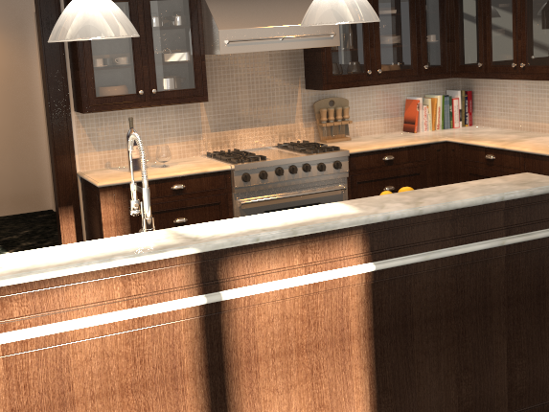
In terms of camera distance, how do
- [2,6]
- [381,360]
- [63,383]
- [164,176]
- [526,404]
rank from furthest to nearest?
[2,6] > [164,176] > [526,404] > [381,360] > [63,383]

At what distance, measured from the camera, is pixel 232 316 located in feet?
9.92

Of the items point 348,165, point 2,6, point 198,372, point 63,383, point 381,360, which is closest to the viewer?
point 63,383

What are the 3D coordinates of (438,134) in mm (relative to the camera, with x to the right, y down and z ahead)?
(1308, -573, 6765)

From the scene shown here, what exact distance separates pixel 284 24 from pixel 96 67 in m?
1.33

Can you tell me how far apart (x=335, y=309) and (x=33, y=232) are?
19.0 feet

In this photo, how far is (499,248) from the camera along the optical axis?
3.48 meters

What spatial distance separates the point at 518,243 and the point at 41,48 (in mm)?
3694

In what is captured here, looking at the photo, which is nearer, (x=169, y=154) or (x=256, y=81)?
(x=169, y=154)

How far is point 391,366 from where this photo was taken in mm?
3348

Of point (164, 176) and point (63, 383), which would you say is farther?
point (164, 176)

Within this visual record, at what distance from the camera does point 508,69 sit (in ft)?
20.6

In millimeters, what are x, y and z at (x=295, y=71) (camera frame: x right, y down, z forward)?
(165, -1059, 6609)

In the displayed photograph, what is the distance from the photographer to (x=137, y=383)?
2.91 m

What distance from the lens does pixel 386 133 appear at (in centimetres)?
703

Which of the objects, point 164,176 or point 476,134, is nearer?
point 164,176

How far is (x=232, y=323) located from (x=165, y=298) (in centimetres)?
28

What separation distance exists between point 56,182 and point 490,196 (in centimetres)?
352

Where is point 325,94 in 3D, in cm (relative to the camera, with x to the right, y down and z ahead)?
(41, -90, 675)

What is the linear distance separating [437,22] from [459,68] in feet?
1.35

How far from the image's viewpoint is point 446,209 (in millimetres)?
3311

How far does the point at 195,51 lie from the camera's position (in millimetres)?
5929

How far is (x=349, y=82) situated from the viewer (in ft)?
21.3
